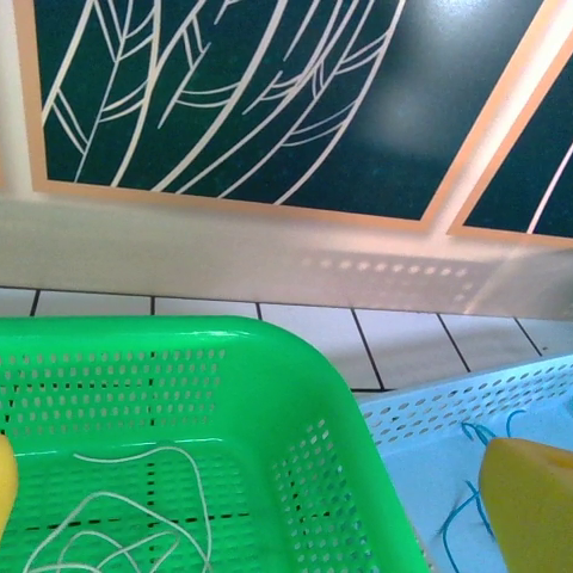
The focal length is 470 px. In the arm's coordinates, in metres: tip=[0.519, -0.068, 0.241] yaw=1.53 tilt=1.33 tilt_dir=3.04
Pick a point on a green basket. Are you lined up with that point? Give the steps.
Green basket: pixel (338, 406)
Where the gripper would land if lowered straight down: below the picture
Gap right in the picture ≈ 0.084 m
Gap up in the picture ≈ 0.116 m
Picture right, in the arm's axes = (cos(yaw), sin(yaw)) = (cos(1.53), sin(1.53)) = (0.041, 0.999)
Picture up, in the arm's axes = (-sin(yaw), cos(yaw)) = (-0.999, 0.041)
Move = gap right × picture right + gap up × picture up = 0.084 × (0.041, 0.999) + 0.116 × (-0.999, 0.041) = (-0.112, 0.089) m
Goal = tip + move = (0.519, -0.068) + (-0.112, 0.089) = (0.407, 0.021) m
Length of the move = √((-0.112)² + 0.089²) = 0.143 m
Lined up (within 0.02 m)? 0.143 ≥ 0.02, so no
